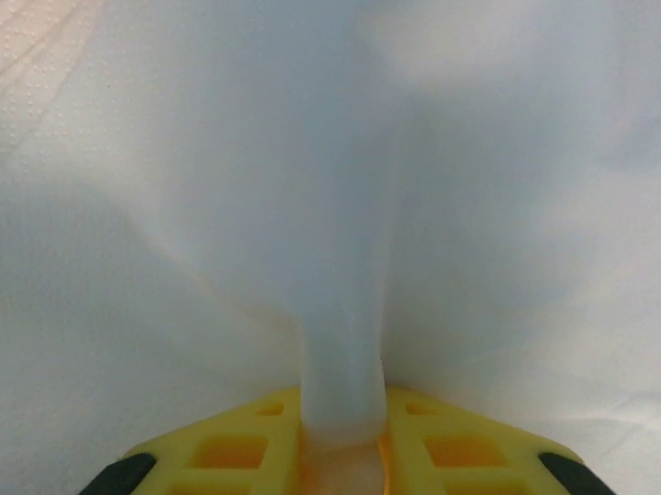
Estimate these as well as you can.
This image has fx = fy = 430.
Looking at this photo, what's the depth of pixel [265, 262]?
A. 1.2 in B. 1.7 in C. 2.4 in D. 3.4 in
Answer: D. 3.4 in
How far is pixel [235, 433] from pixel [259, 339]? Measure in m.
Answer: 0.022 m
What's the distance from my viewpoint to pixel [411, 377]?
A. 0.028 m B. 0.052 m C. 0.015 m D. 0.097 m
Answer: D. 0.097 m
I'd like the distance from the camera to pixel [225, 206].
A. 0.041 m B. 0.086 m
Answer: B. 0.086 m
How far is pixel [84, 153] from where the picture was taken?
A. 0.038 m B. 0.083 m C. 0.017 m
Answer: B. 0.083 m
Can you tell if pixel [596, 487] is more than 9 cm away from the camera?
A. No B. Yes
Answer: A. No
